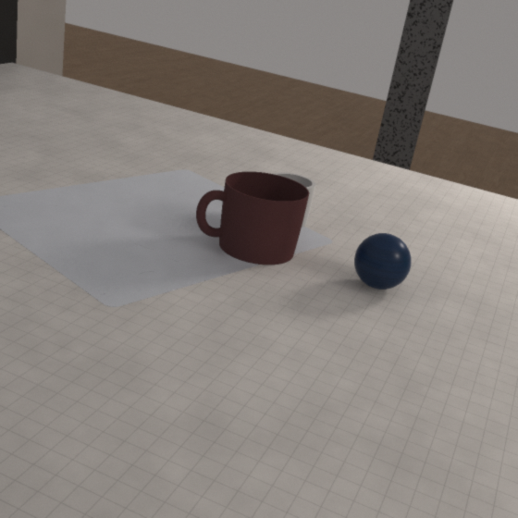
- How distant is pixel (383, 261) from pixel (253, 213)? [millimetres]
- 135 mm
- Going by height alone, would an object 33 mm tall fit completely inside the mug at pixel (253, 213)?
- yes
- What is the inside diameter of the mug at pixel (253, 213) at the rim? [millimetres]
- 85 mm
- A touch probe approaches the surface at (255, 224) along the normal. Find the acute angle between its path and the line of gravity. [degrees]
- 88 deg
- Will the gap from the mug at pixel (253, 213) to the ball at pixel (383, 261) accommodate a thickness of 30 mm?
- yes
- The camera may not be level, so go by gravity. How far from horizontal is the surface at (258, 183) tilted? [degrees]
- 89 deg
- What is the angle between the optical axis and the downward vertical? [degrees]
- 66 deg
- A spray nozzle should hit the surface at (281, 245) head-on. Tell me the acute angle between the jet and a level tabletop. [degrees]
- 4 deg
